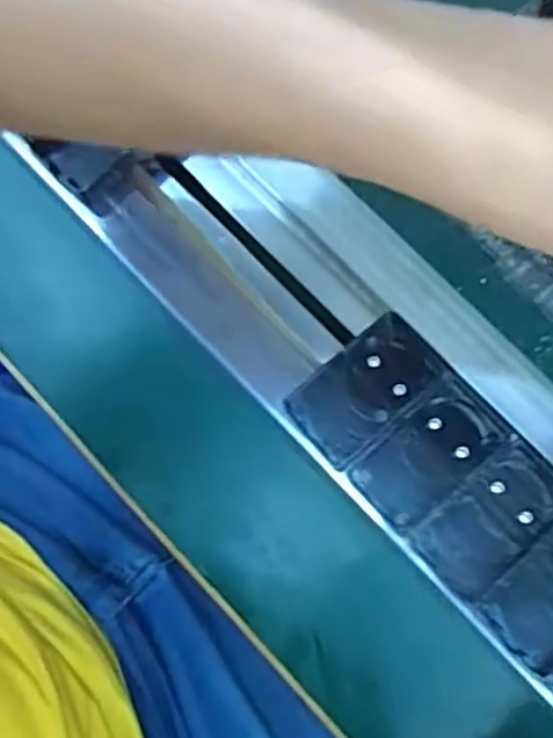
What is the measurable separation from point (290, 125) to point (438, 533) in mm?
204

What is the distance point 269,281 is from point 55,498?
0.278 metres

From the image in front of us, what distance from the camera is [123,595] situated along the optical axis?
0.556 metres

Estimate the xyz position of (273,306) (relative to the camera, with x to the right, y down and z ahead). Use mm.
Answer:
(-1, -32, 401)

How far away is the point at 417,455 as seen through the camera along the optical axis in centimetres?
36.3

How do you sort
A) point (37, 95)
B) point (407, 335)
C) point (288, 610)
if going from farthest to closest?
point (288, 610) > point (407, 335) > point (37, 95)

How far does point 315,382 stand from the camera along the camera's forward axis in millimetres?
368

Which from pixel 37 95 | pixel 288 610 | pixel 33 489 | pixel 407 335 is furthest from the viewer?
pixel 33 489

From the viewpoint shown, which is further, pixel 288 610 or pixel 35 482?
pixel 35 482

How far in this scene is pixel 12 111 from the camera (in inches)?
10.55

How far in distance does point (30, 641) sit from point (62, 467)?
5.36 inches

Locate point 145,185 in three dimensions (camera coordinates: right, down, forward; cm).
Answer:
(-6.8, -9.8, 42.2)

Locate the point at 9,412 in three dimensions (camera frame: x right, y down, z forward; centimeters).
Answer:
(-19.9, 3.4, 60.3)

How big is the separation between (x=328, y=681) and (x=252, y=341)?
186 mm

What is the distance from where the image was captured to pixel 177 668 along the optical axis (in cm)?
56.5

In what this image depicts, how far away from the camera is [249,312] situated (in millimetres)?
400

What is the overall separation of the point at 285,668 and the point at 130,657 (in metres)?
0.180

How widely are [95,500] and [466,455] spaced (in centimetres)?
31.8

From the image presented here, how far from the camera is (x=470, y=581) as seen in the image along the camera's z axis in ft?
1.116

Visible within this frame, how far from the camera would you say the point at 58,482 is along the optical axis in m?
0.584

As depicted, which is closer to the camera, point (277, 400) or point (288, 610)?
point (277, 400)

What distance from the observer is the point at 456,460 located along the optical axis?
36.4cm
